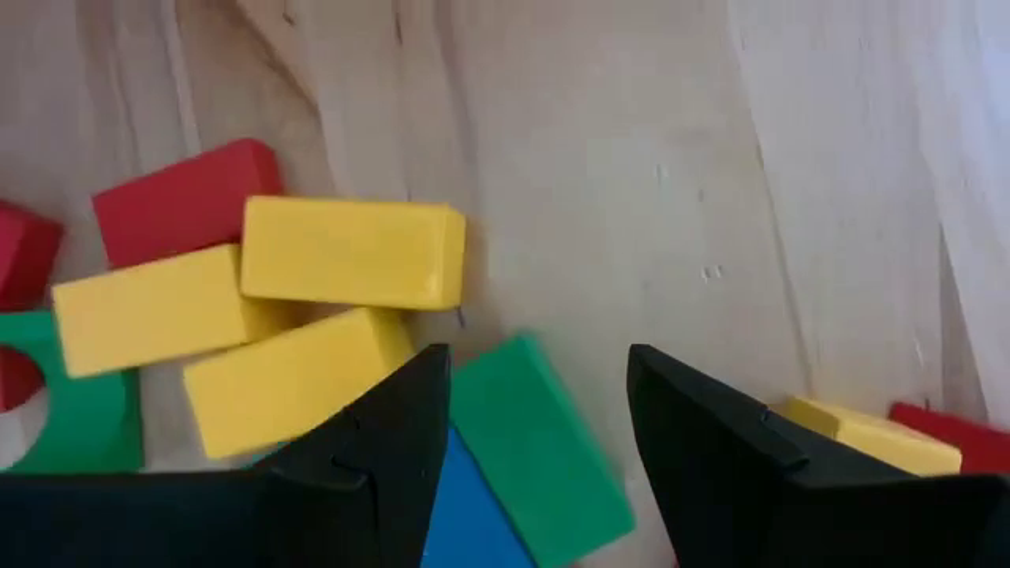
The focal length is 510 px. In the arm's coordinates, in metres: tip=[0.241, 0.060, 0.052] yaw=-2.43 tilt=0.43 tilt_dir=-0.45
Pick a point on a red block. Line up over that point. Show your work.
Red block: at (169, 213)
Where the gripper would land: (568, 349)
Gap right in the image: about -0.127 m
Gap up in the image: about 0.044 m
Image right, in the arm's axes = (cos(yaw), sin(yaw)) = (cos(-2.43), sin(-2.43)) = (-0.757, -0.653)
Image up, in the arm's axes = (-sin(yaw), cos(yaw)) = (0.653, -0.757)
Move = gap right * image right + gap up * image up = -0.127 * (-0.757, -0.653) + 0.044 * (0.653, -0.757) = (0.125, 0.050) m
Goal = tip + move = (0.241, 0.060) + (0.125, 0.050) = (0.366, 0.110) m
Distance to move = sqrt(0.125^2 + 0.050^2) = 0.135 m
Already lined up (within 0.02 m)? 0.135 >= 0.02, so no
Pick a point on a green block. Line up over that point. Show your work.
Green block: at (516, 418)
Where the gripper would land: (568, 349)
Gap right in the image: about -0.013 m
Gap up in the image: about -0.018 m
Image right, in the arm's axes = (cos(yaw), sin(yaw)) = (cos(-2.43), sin(-2.43)) = (-0.757, -0.653)
Image up, in the arm's axes = (-sin(yaw), cos(yaw)) = (0.653, -0.757)
Move = gap right * image right + gap up * image up = -0.013 * (-0.757, -0.653) + (-0.018) * (0.653, -0.757) = (-0.002, 0.022) m
Goal = tip + move = (0.241, 0.060) + (-0.002, 0.022) = (0.239, 0.082) m
Distance to move = sqrt((-0.002)^2 + 0.022^2) = 0.022 m
Already lined up (within 0.02 m)? 0.022 >= 0.02, so no
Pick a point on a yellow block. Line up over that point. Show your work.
Yellow block: at (359, 253)
Where the gripper would land: (568, 349)
Gap right in the image: about -0.056 m
Gap up in the image: about 0.028 m
Image right, in the arm's axes = (cos(yaw), sin(yaw)) = (cos(-2.43), sin(-2.43)) = (-0.757, -0.653)
Image up, in the arm's axes = (-sin(yaw), cos(yaw)) = (0.653, -0.757)
Move = gap right * image right + gap up * image up = -0.056 * (-0.757, -0.653) + 0.028 * (0.653, -0.757) = (0.061, 0.015) m
Goal = tip + move = (0.241, 0.060) + (0.061, 0.015) = (0.302, 0.075) m
Distance to move = sqrt(0.061^2 + 0.015^2) = 0.063 m
Already lined up (within 0.02 m)? 0.063 >= 0.02, so no
